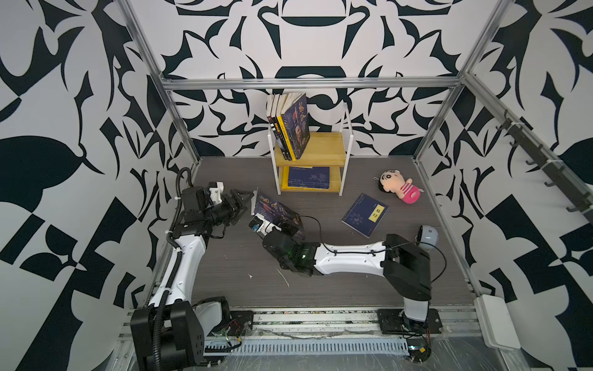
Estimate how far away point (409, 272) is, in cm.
47.1
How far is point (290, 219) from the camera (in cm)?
85.6
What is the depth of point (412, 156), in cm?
129.5
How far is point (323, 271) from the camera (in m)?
0.58
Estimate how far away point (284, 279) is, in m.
0.85
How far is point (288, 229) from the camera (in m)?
0.73
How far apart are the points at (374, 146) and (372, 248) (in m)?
0.85
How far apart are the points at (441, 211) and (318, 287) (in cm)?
69.8
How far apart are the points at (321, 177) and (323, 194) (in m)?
0.09
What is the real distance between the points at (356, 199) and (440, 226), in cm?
36.4
